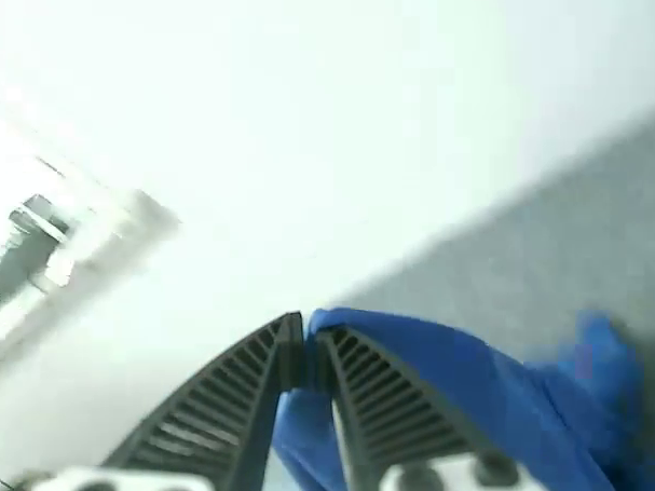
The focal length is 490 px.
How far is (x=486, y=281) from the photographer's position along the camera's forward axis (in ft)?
1.63

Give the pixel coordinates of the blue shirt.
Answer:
(462, 392)

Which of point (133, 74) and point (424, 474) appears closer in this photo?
point (424, 474)

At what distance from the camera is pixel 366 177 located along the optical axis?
1.753 feet

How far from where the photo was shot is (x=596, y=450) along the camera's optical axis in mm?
302

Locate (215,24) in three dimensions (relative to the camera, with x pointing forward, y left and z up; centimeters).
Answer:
(46.3, 10.6, 20.9)

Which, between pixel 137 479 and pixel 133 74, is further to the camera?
pixel 133 74

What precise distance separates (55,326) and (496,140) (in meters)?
0.66

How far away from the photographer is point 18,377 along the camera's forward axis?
2.670 feet

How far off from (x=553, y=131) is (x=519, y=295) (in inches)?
6.63

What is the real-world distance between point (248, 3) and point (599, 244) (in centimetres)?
38.3

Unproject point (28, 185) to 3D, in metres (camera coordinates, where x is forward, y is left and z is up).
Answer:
(0.615, 0.374, 0.076)

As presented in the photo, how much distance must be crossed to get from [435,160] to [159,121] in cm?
29.9

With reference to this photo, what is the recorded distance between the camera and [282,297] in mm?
667

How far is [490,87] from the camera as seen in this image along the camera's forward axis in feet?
1.52

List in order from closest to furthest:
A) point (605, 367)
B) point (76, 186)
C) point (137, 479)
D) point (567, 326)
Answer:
point (137, 479)
point (605, 367)
point (567, 326)
point (76, 186)

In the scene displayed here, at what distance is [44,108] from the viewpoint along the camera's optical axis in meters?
0.53

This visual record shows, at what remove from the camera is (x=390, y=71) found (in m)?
0.47
